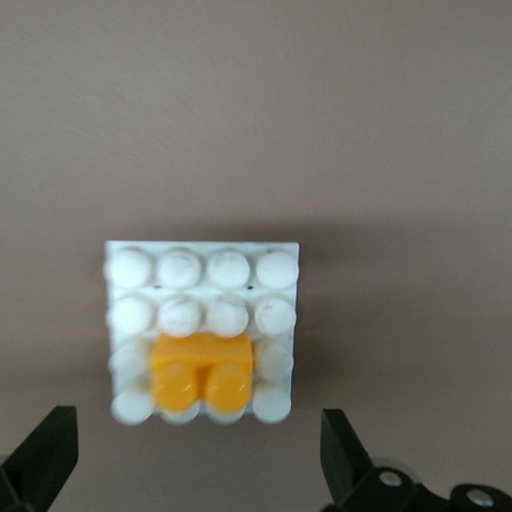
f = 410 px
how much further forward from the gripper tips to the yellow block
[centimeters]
8.8
